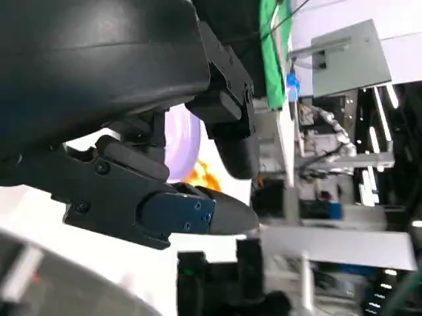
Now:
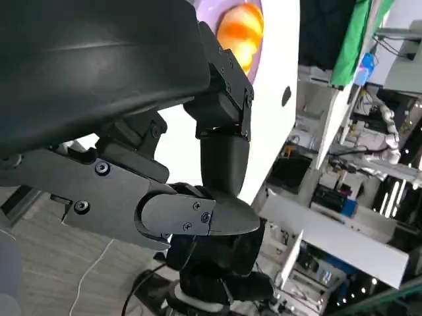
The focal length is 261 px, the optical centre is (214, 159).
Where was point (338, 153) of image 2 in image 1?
[304, 165]
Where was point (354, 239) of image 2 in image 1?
[354, 238]
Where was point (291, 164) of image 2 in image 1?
[266, 192]
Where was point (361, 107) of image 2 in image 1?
[304, 119]
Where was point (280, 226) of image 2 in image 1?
[283, 255]
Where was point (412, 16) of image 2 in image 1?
[310, 35]
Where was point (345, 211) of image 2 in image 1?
[334, 216]
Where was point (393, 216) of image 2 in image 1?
[377, 203]
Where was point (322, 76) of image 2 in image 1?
[260, 105]
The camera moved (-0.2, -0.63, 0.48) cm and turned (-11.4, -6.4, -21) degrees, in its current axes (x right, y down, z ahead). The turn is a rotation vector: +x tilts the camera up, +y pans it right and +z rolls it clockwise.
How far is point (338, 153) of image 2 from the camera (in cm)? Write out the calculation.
In image 1: (304, 165)
Lens distortion: small
With the camera's turn undone = (304, 165) rotated by (11.4, 6.4, 21) degrees = (339, 152)
Shift in x = 339 - 338 = 1 px, too small to triangulate
Estimated depth ≈ 249.2 cm
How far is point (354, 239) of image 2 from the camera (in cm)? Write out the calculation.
In image 1: (354, 238)
Lens distortion: small
With the camera's turn undone = (354, 238) rotated by (11.4, 6.4, 21) degrees = (354, 237)
Shift in y = 237 - 239 = -2 px, too small to triangulate
Estimated depth ≈ 284.5 cm
